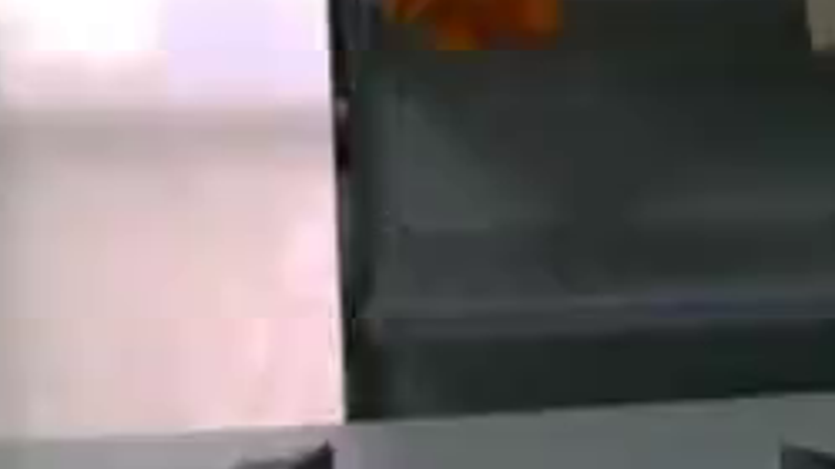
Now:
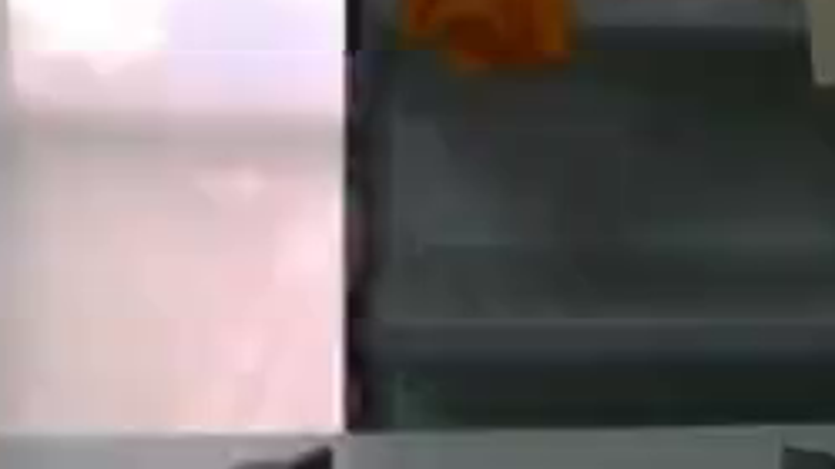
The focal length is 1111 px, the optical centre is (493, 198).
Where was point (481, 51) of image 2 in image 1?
[470, 28]
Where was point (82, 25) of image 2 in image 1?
[67, 22]
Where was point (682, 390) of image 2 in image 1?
[692, 365]
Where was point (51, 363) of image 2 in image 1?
[53, 366]
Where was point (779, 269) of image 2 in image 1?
[785, 238]
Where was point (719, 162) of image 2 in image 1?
[719, 132]
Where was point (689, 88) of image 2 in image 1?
[685, 58]
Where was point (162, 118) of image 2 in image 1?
[153, 114]
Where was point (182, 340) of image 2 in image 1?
[184, 336]
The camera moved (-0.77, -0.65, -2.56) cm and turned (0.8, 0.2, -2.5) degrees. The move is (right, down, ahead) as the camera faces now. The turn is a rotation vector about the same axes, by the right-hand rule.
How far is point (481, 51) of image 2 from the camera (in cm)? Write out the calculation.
Match in image 1: (470, 28)
Lens distortion: small
Corrected for the turn = (470, 28) rotated by (-0.8, -0.2, 2.5) degrees = (473, 43)
Parallax in x = 473 - 481 = -8 px, too small to triangulate
Depth by eye ~ 117.3 cm
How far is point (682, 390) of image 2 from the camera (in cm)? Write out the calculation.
Match in image 1: (692, 365)
Lens distortion: small
Corrected for the turn = (692, 365) rotated by (-0.8, -0.2, 2.5) degrees = (681, 389)
Parallax in x = 681 - 682 = -1 px, too small to triangulate
Depth by eye ~ 159.1 cm
